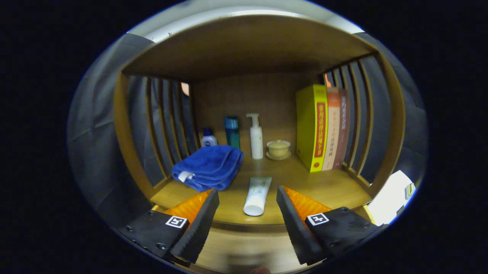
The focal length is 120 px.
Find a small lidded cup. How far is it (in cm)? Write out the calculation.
Pixel: (278, 148)
Endpoints: (267, 150), (289, 150)
Apparent size = 289 - 267 = 22 px
Physical size: about 8.0 cm
Distance = focal length * physical size / apparent size = 120 * 8.0 / 22 = 43.6 cm
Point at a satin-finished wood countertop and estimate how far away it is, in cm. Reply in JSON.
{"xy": [324, 186], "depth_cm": 25.0}
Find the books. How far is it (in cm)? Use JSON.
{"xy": [322, 127], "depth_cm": 28.5}
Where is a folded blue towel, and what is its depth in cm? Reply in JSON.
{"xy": [210, 167], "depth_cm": 28.8}
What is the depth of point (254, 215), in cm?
19.5
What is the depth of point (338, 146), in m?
0.291
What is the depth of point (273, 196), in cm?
24.9
